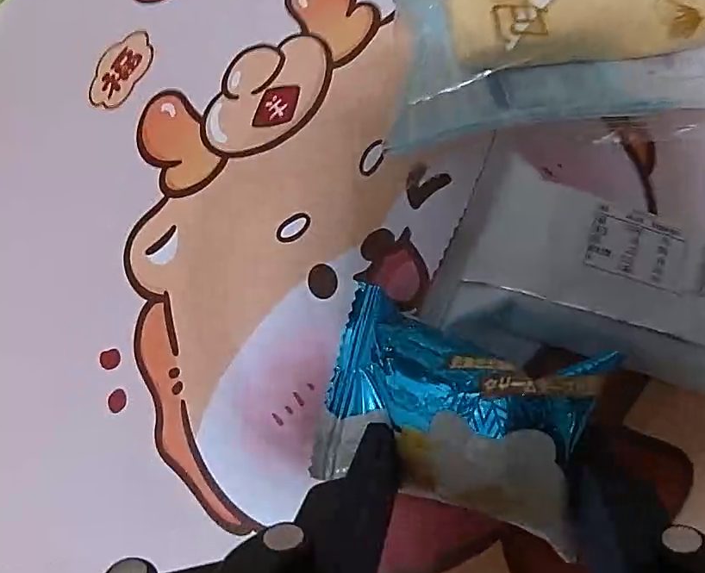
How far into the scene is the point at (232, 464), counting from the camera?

About 5.9 inches from the camera.

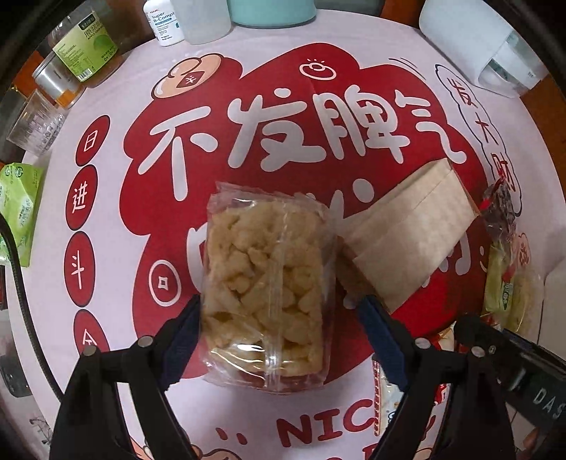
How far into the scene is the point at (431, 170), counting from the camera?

About 4.7 inches from the camera.

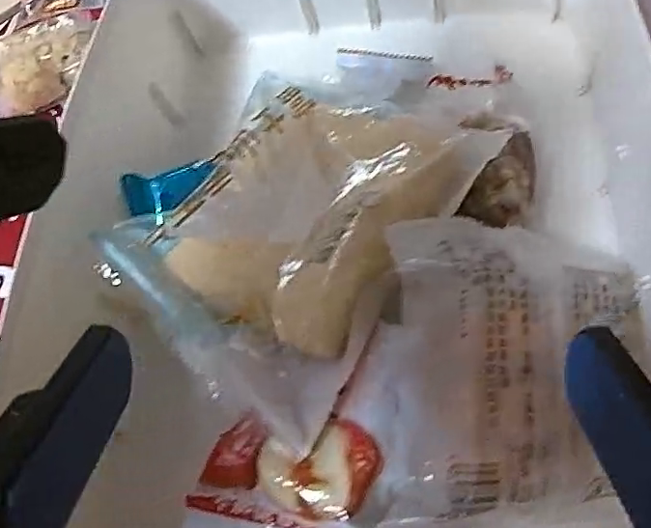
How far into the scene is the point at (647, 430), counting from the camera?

About 3.2 inches from the camera.

